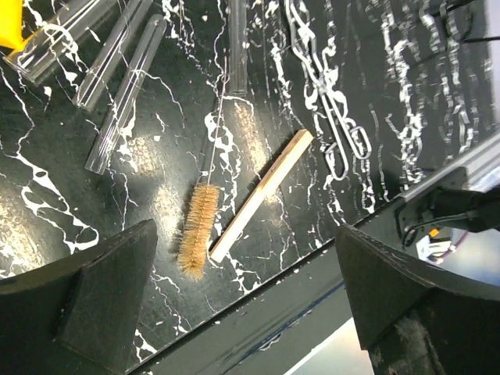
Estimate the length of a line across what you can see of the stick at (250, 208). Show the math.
Real size ≈ 17.6 cm
Edge pixels: (212, 259), (308, 132)
Size in pixels = √((308 - 212)² + (259 - 132)²) = 159 px
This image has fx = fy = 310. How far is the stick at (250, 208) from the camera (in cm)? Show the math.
Depth = focal length · real size / size in pixels = 310 · 17.6 / 159 = 34.3 cm
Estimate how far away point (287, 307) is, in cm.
37.7
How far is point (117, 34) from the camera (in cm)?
25.7
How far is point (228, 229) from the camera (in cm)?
32.3
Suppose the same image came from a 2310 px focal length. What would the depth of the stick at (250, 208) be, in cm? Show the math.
Depth = focal length · real size / size in pixels = 2310 · 17.6 / 159 = 255.7 cm
